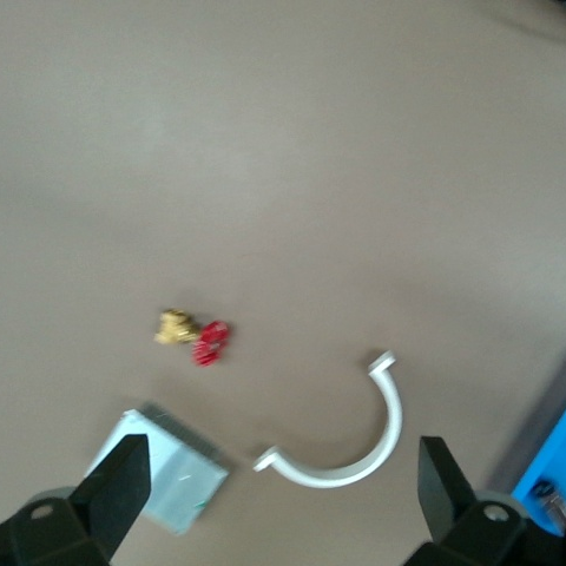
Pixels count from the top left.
[request] To center the gripper on the red valve, go left or right?
[reply] left
[request] Which way and how far, horizontally and vertically, to line the fingers up with the white curved strip? Answer in inches. Just the number. Use signs: + is right and down.
[reply] +0.3, +7.3
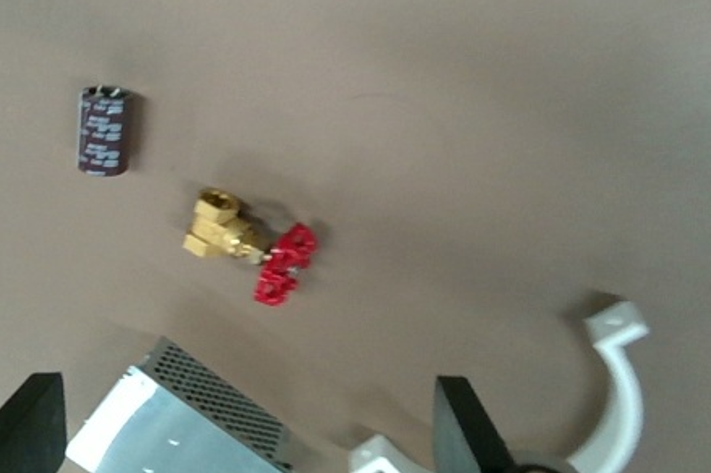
[request] To center the gripper on the white curved strip at pixel (601, 457), go left or right?
[reply] right
[request] Which way and how far, horizontally and vertically, to line the fingers up with the dark electrolytic capacitor? Answer in inches. Just the number. Count right and down as positive.
[reply] -3.6, -3.2
